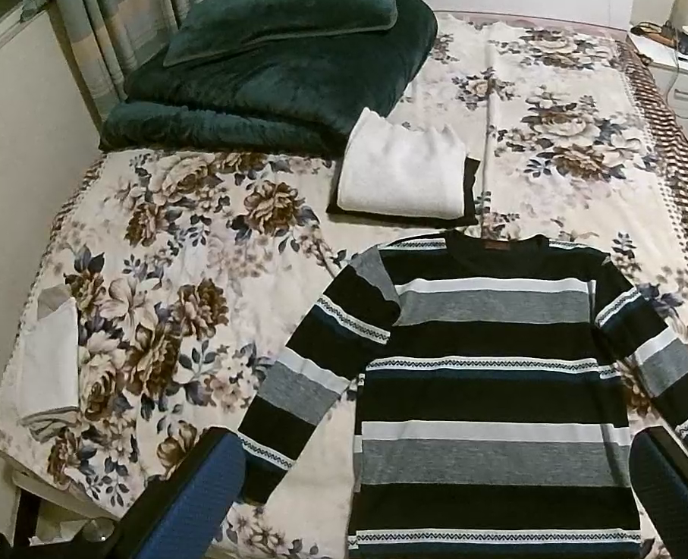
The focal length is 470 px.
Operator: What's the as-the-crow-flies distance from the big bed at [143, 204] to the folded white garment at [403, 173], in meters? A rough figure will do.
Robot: roughly 0.69 meters
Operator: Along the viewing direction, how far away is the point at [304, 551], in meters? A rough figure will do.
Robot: Its depth is about 0.61 meters.
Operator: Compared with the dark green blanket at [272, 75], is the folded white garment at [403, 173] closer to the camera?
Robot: Yes.
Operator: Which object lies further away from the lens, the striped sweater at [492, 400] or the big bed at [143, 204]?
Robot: The big bed is the more distant one.
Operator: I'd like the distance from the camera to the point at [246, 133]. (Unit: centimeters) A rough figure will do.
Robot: 115 centimeters or so.
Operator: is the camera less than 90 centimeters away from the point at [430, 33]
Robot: No.
